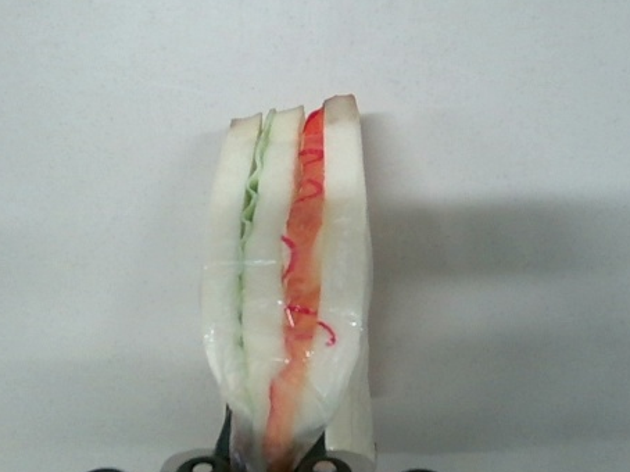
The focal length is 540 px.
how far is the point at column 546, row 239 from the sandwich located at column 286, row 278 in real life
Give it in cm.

They're about 12.7 centimetres apart.

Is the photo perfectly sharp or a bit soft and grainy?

A bit soft and grainy

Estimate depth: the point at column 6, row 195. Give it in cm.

I'd estimate 23.4 centimetres.

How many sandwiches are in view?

One sandwich

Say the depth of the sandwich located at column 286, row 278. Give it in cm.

Looks like 14.5 centimetres.

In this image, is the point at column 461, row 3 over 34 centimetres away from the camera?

No

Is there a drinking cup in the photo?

No, there is no drinking cup in the photo.

